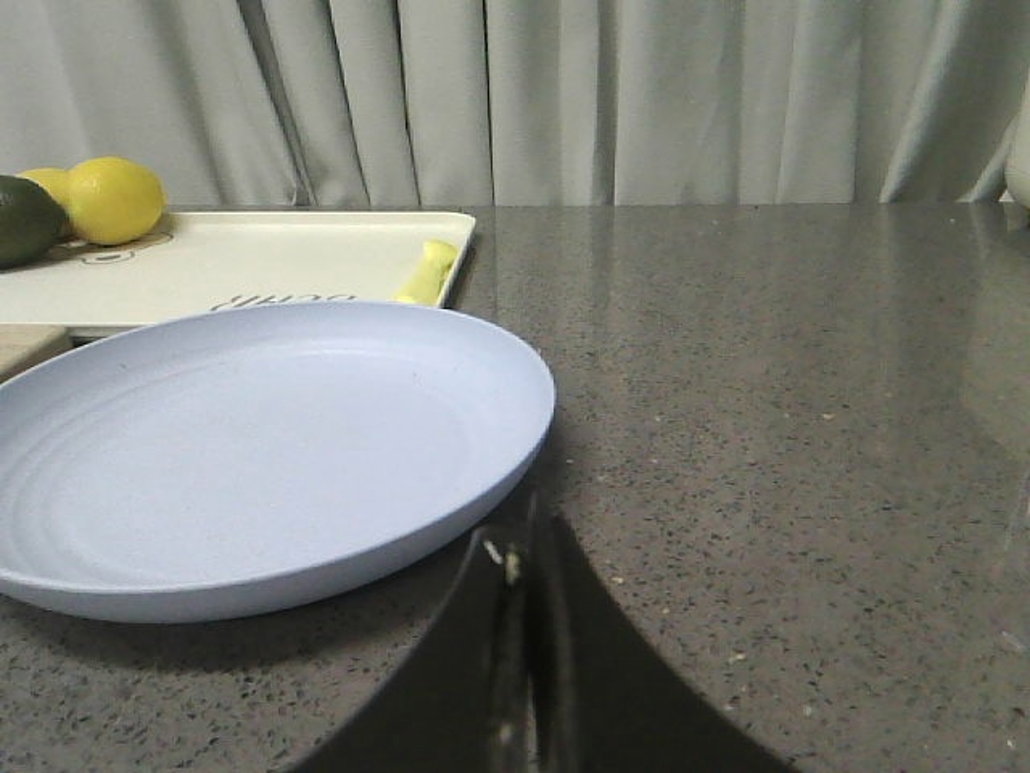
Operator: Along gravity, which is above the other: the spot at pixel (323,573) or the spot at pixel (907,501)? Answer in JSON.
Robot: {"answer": "spot at pixel (323,573)"}
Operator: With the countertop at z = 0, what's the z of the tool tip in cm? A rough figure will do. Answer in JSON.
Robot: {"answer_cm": 9}
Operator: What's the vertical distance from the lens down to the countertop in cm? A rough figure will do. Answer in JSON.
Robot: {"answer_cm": 17}
